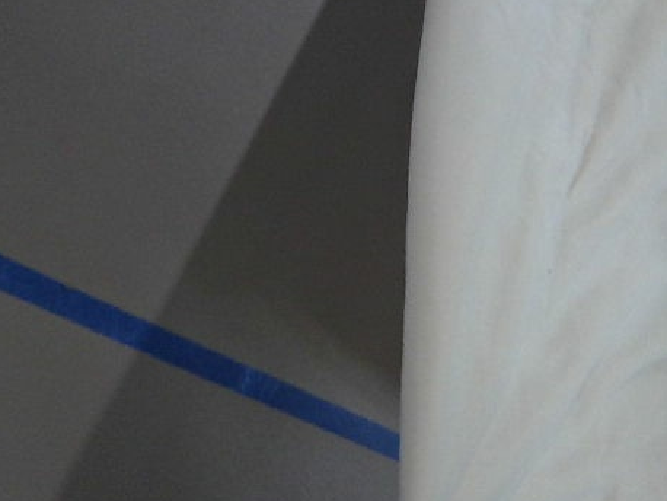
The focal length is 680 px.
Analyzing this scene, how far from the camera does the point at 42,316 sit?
0.711 ft

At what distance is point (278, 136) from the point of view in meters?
0.229

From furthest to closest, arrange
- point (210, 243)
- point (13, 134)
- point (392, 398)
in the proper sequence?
point (392, 398) → point (210, 243) → point (13, 134)

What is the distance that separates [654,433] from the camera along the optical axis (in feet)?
0.886

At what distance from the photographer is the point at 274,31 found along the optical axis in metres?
0.224

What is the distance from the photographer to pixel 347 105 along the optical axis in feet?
0.767

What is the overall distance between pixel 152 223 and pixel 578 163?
149 mm

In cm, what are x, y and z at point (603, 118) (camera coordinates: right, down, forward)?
(9.8, -4.8, 24.3)

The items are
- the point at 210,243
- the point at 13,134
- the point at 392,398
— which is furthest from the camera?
the point at 392,398

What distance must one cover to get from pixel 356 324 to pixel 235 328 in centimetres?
4.3

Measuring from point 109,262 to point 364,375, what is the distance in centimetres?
9.8

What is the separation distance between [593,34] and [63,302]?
20.3cm

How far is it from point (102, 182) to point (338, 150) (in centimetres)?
7.8

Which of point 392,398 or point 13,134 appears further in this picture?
point 392,398

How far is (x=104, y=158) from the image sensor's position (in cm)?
21.6

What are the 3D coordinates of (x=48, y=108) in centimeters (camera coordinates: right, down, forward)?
(-8.7, -4.3, 20.9)

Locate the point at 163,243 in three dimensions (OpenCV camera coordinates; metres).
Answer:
(-0.055, -0.002, 0.224)

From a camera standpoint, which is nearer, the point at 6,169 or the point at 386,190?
the point at 6,169

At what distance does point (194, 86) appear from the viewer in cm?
22.0

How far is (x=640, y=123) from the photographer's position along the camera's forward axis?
0.820 feet

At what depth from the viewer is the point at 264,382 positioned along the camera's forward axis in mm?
239

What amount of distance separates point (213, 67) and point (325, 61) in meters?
0.038
